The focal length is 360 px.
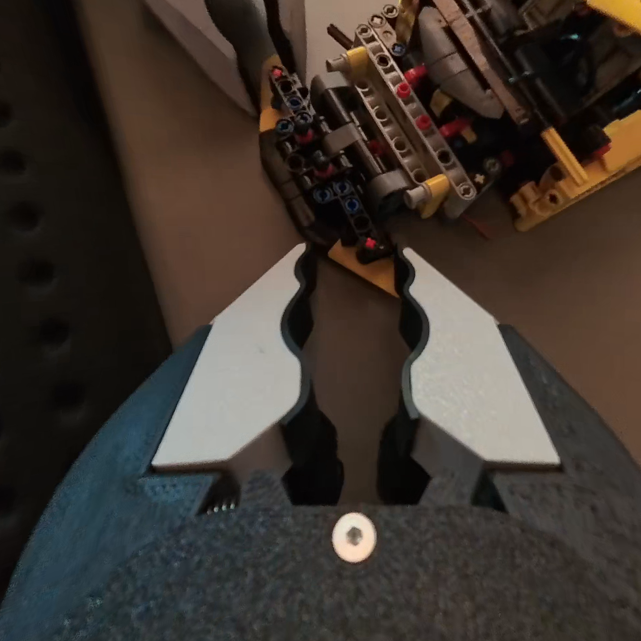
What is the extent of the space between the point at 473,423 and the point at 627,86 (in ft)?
0.514

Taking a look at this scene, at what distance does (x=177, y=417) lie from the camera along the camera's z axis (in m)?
0.076

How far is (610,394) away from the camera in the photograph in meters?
0.143

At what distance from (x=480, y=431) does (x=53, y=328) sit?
13.3 centimetres

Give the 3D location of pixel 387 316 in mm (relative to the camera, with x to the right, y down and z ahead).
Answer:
(29, -2, 149)

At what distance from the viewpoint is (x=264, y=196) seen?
15.7 cm

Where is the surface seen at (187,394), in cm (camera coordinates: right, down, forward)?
(-2.7, 1.5, 8.0)

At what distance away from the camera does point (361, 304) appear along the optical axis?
150 mm

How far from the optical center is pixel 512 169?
5.39 inches

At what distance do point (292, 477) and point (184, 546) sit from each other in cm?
9.0

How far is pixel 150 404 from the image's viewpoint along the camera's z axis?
3.12 inches

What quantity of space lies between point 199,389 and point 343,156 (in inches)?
3.89

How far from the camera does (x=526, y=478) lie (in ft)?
0.195

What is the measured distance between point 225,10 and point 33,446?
0.199m

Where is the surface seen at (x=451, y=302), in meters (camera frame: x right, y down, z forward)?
(0.037, -0.005, 0.098)

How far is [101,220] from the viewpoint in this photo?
5.51 inches

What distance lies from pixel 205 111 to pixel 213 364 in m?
0.132

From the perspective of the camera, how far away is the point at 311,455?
141mm
